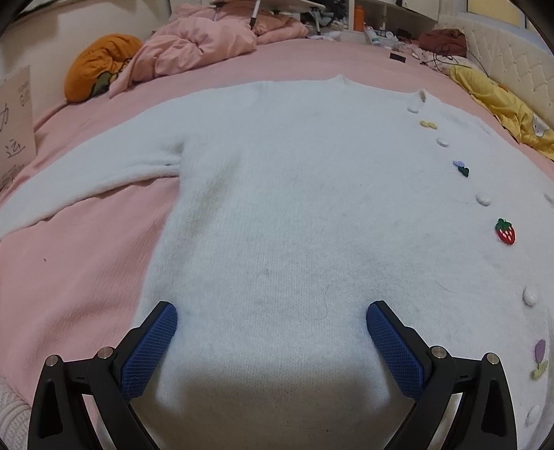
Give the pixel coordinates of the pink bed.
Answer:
(70, 283)

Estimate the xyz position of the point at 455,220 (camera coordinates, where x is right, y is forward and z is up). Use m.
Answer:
(0.122, 0.119, 0.006)

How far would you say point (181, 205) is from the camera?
122mm

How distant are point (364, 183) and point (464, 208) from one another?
8.4cm

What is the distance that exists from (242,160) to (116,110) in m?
0.375

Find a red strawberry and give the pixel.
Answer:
(506, 230)

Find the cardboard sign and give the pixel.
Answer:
(4,137)

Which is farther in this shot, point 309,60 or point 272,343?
point 309,60

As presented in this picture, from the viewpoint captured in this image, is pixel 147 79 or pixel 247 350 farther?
pixel 147 79

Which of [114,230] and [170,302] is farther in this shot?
[114,230]

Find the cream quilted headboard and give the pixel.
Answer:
(510, 75)

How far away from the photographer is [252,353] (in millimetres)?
81

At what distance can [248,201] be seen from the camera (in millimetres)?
133

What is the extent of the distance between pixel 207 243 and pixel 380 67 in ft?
2.141

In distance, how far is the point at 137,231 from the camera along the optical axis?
12.2 cm

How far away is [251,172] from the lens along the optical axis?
0.149 m

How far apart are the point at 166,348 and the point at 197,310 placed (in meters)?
0.024

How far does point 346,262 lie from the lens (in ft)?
0.347

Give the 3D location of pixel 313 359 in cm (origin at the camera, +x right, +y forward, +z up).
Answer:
(1.5, 7.8, -5.3)

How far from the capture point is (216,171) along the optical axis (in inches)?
5.32

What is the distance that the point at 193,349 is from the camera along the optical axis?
8.1 centimetres
